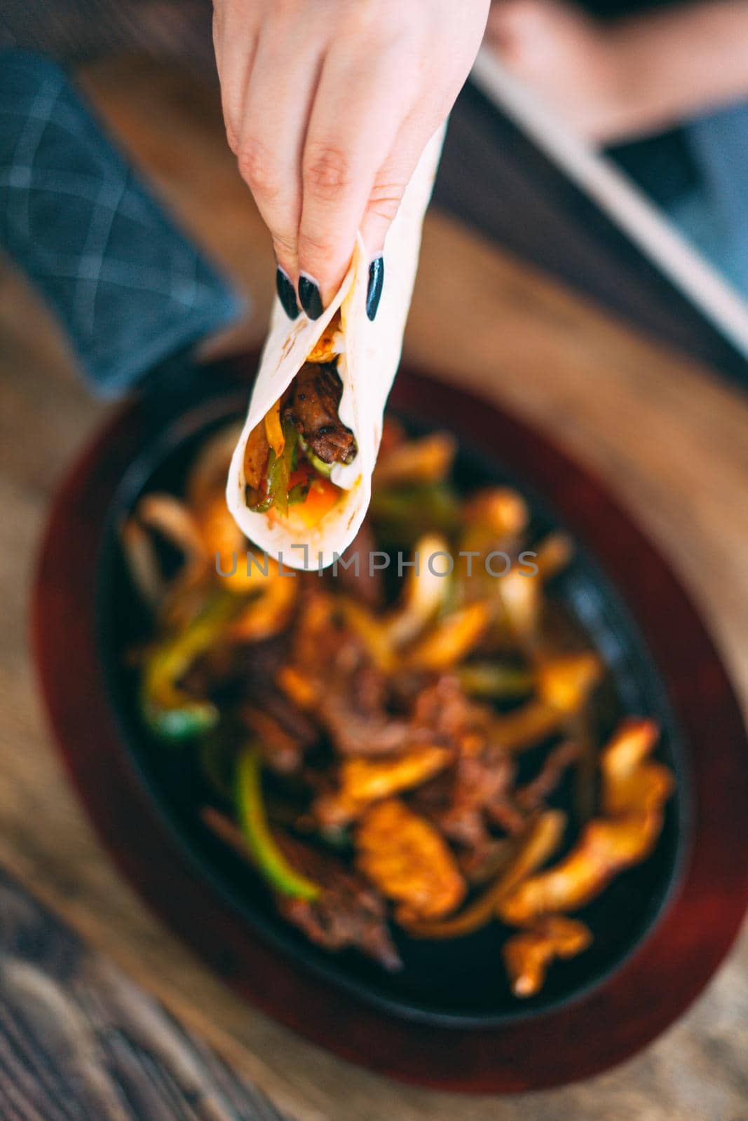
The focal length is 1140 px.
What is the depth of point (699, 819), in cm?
41.6
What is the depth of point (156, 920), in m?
0.372
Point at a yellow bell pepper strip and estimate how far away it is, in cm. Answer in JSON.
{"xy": [502, 883], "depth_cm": 39.3}
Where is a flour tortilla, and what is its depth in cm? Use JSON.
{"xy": [355, 375], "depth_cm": 27.7}
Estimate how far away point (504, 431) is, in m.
0.475
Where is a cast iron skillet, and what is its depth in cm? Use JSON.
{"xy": [424, 962], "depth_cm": 37.8}
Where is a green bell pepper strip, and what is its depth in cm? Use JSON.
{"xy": [263, 831], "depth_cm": 36.7}
